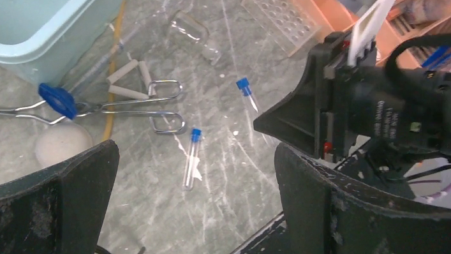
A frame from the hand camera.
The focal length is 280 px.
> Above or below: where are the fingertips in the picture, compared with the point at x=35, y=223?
Above
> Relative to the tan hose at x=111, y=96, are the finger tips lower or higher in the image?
Lower
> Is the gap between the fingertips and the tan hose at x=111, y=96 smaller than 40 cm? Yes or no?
Yes
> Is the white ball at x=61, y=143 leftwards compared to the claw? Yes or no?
Yes
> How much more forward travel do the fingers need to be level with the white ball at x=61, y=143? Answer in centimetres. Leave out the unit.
9.5
